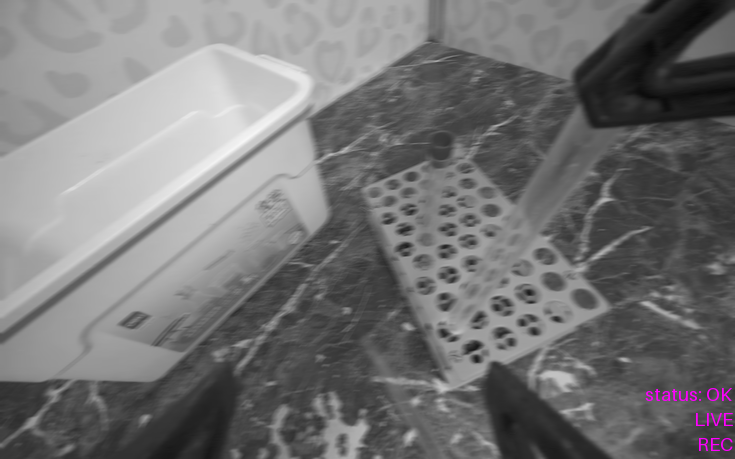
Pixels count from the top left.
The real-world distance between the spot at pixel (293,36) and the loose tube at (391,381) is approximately 52.7 cm.
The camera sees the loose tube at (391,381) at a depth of 24.1 cm.
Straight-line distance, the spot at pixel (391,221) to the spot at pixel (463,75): 38.6 cm.
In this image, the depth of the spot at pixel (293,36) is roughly 46.2 cm.
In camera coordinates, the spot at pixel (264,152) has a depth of 22.3 cm.
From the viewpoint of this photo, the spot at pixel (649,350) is 22.0 cm away.
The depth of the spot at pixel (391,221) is 27.9 cm.
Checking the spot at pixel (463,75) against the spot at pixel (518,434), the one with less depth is the spot at pixel (518,434).
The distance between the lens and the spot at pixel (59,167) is 28.8 cm.
